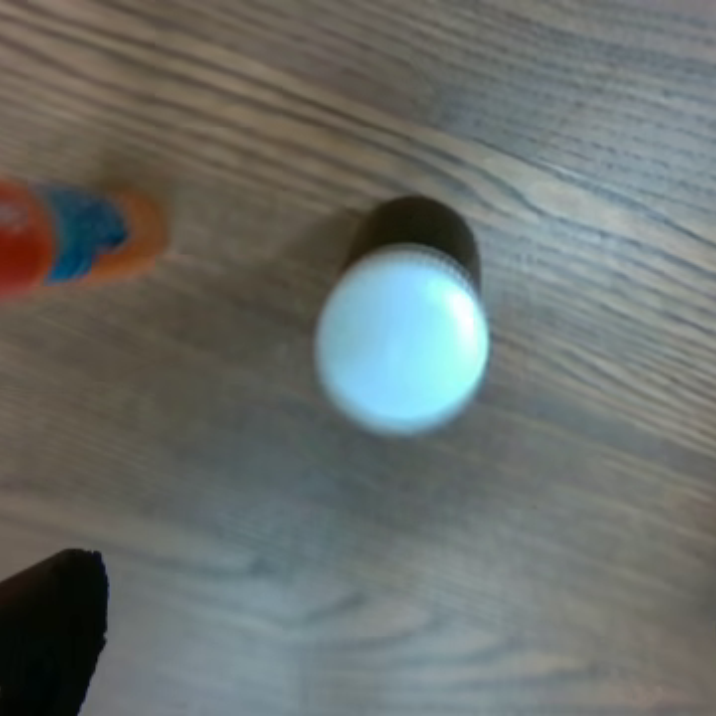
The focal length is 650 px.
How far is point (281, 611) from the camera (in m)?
0.240
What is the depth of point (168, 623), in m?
0.242
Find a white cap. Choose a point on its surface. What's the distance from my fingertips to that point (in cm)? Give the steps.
Where the fingertips would meet: at (406, 588), depth ≈ 9.5 cm
White cap: at (402, 329), depth ≈ 10.5 cm
Ahead = object depth − fingertip depth = 10.5 − 9.5 = 1.0 cm
Right of the fingertips ≈ -0.1 cm
Down from the fingertips ≈ -3.9 cm
Distance = √(ahead² + right² + down²) = √(1.0² + (-0.1)² + (-3.9)²) = 4.0 cm
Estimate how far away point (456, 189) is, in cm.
20.9
